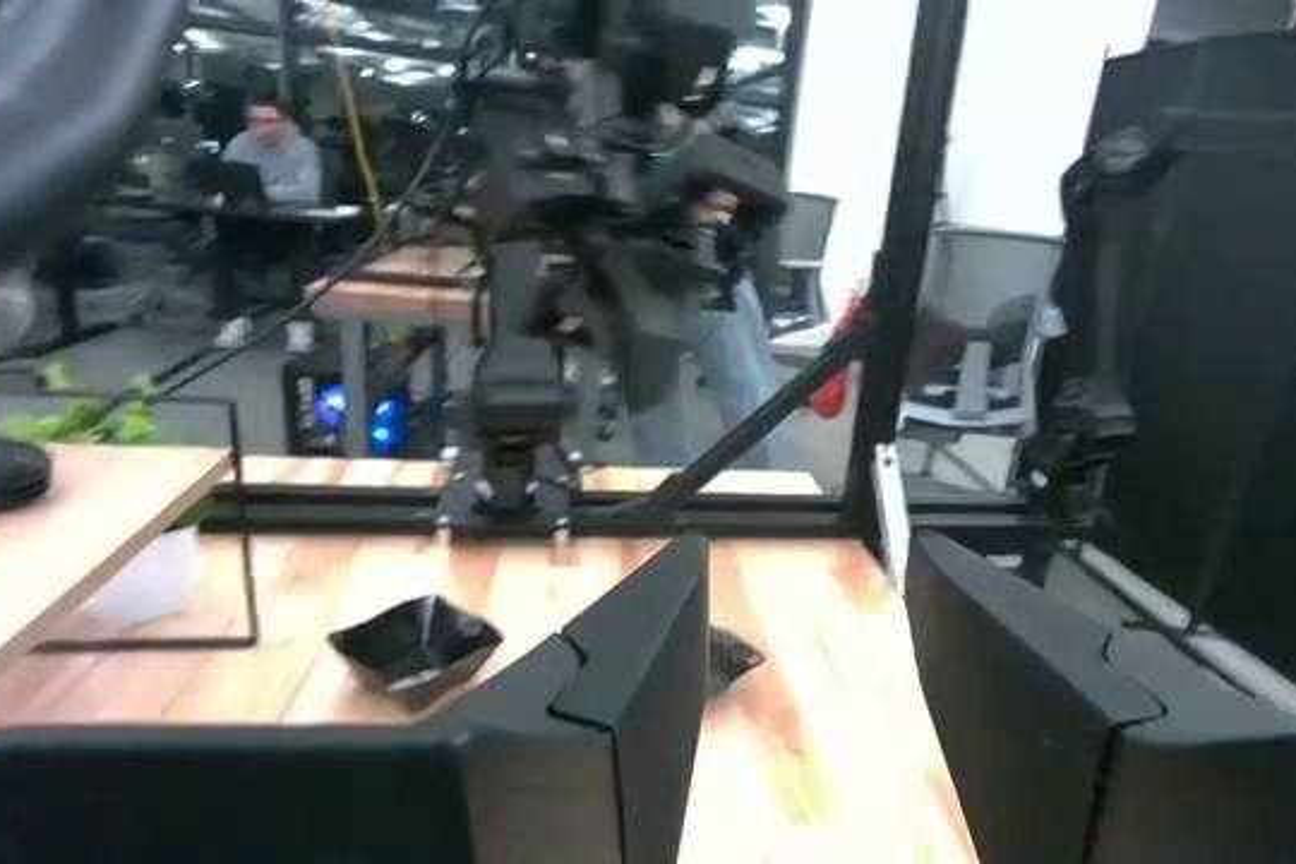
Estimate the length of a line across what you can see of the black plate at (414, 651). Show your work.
True size ≈ 8.2 cm
Edge pixels: (360, 681), (467, 612)
Apparent size = √((467 - 360)² + (681 - 612)²) = 127 px
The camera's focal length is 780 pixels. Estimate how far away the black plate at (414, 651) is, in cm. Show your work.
Depth = focal length × true size / apparent size = 780 × 8.2 / 127 = 50.4 cm
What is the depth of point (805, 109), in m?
3.756
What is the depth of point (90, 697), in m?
0.486
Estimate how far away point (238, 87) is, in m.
3.635
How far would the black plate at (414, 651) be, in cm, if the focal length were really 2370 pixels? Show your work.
Depth = focal length × true size / apparent size = 2370 × 8.2 / 127 = 153.0 cm
